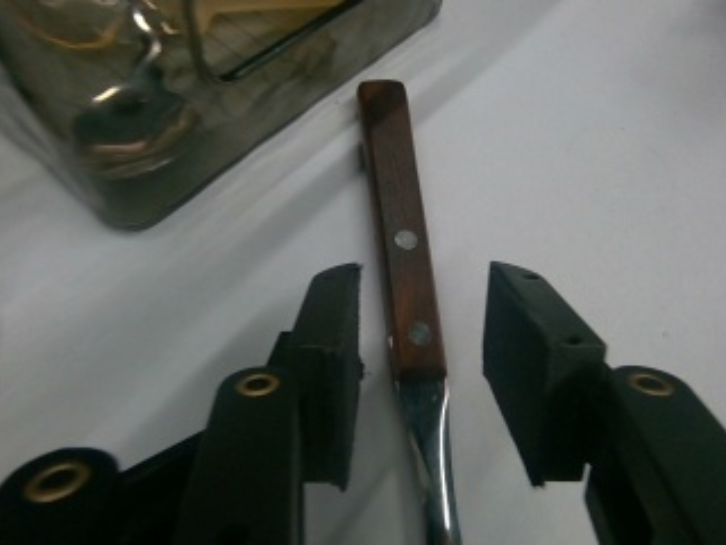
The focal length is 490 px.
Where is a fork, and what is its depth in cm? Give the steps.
Pixel: (407, 273)
Opposite edges: (388, 316), (437, 309)
Size in pixels = sqrt((437 - 388)**2 + (316 - 309)**2) = 49 px
Physical size ~ 1.3 cm
Distance from the camera = focal length * physical size / size in pixels = 490 * 1.3 / 49 = 13.0 cm
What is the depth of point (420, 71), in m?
0.178
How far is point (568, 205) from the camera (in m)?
0.159
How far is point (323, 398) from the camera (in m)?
0.075
